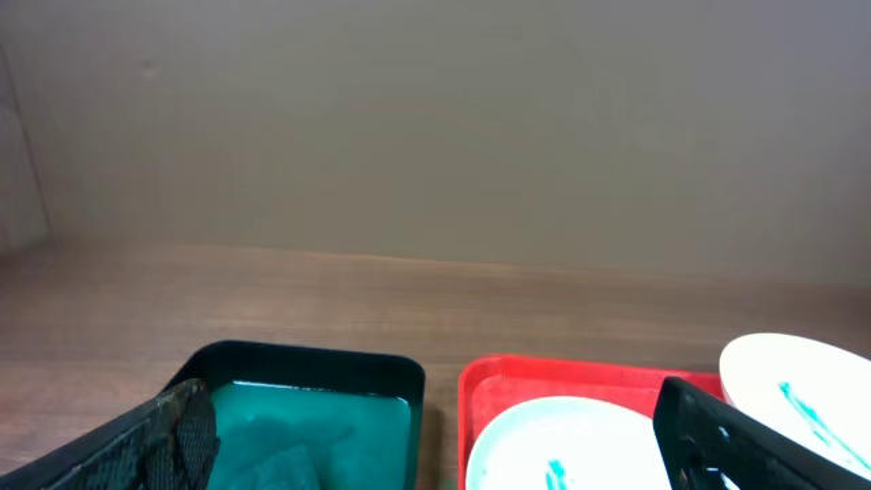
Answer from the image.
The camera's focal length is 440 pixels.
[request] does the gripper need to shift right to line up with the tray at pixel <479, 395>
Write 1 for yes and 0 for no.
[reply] 1
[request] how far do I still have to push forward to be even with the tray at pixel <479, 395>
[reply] 0.219 meters
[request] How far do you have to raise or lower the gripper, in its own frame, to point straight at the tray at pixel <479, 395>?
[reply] down: 0.215 meters
